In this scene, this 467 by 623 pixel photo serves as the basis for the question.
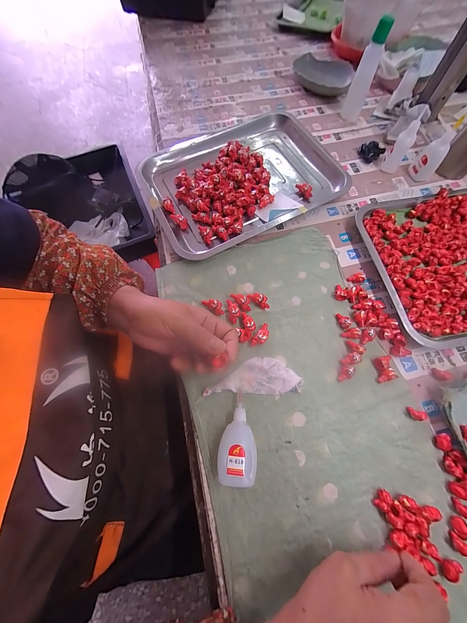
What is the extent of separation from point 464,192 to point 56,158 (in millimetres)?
1057

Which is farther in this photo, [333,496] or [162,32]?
[162,32]

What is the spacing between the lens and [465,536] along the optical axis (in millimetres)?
242

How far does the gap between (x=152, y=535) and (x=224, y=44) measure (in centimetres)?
117.7

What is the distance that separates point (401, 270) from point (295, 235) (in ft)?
0.577

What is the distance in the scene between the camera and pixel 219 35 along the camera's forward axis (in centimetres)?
68.3

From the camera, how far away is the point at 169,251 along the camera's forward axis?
0.386 metres

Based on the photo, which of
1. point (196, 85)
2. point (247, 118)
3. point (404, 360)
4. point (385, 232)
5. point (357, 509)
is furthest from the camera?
point (196, 85)

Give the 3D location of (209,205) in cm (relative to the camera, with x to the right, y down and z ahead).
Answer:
(-4.5, -19.5, 40.7)

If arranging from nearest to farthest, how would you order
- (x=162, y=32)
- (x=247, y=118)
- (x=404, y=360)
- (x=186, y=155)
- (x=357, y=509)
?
(x=357, y=509)
(x=404, y=360)
(x=186, y=155)
(x=247, y=118)
(x=162, y=32)

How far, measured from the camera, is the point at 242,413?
280 millimetres

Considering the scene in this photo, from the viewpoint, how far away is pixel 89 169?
2.564 ft

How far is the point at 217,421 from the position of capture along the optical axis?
293 mm

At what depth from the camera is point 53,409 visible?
0.675 ft

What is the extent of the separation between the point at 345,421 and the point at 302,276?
0.717 feet

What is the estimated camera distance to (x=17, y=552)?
0.542 ft

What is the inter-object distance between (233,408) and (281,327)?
0.135 metres

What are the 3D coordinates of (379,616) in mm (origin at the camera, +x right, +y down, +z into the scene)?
(113, 236, 171)

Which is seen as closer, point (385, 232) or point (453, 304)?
point (453, 304)

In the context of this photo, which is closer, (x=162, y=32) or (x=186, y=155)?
(x=186, y=155)

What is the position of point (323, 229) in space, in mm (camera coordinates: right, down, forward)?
(162, -148, 398)

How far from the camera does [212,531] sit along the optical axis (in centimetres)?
25.4

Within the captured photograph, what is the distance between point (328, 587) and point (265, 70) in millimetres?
973
